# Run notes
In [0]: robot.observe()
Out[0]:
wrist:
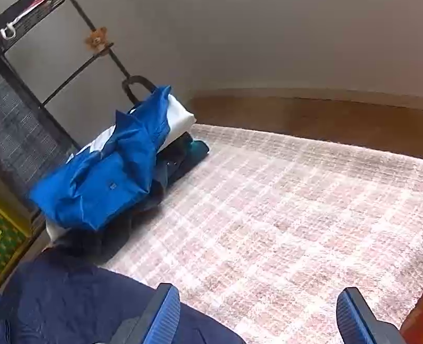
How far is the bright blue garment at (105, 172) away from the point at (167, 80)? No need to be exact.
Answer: 51 inches
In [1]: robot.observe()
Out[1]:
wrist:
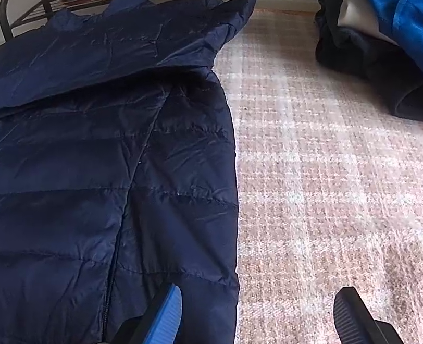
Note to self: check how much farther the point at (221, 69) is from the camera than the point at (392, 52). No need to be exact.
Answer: 3 inches
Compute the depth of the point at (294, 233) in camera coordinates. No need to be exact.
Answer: 8 inches
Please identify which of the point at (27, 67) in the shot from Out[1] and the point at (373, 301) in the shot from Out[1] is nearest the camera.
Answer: the point at (373, 301) in the shot from Out[1]
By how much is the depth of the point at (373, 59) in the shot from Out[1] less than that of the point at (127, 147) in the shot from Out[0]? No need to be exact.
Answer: 7 inches
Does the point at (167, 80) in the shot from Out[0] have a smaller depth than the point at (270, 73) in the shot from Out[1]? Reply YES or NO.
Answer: NO
